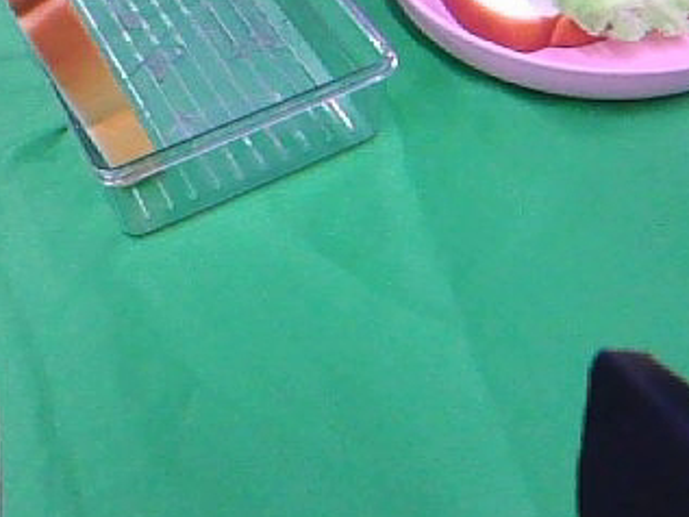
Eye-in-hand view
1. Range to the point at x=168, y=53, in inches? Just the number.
19.9
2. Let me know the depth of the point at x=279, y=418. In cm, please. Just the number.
39.5
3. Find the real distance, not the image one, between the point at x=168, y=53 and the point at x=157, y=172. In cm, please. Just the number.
11.3
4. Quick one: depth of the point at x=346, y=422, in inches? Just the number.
15.5
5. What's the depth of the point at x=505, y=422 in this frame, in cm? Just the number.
39.5
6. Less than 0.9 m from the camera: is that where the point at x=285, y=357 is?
yes
